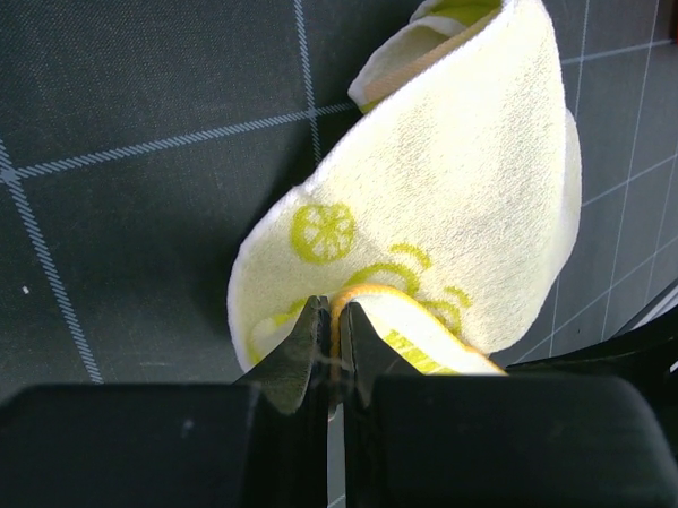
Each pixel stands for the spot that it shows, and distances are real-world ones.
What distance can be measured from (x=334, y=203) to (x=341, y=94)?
1.85 inches

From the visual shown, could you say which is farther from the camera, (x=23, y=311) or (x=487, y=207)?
(x=487, y=207)

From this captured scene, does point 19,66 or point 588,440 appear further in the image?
point 19,66

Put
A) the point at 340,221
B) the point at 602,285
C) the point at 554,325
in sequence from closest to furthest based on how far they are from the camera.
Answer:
the point at 340,221 → the point at 554,325 → the point at 602,285

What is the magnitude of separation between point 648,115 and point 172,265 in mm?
406

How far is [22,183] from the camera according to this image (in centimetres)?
12.9

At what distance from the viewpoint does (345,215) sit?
0.181 meters

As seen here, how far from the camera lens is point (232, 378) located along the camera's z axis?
0.626 ft

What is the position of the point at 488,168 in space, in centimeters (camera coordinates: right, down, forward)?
(6.3, -3.6, 18.7)

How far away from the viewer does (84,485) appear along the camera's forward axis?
0.030 m

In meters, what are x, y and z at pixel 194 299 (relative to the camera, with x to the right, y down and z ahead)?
(-0.055, 0.017, 0.171)

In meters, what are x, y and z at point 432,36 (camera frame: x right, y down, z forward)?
(0.038, -0.089, 0.180)

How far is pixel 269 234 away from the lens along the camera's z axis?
0.175 m

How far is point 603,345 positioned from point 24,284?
290mm

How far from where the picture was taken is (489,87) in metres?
0.171

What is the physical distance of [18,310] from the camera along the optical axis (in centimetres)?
13.7

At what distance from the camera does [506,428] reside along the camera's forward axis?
0.104ft

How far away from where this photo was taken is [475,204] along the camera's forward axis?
7.58 inches

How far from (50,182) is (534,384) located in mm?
145

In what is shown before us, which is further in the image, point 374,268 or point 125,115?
point 374,268

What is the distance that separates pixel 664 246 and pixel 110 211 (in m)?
0.568

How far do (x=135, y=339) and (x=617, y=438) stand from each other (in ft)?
0.529

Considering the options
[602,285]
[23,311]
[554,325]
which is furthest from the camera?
[602,285]
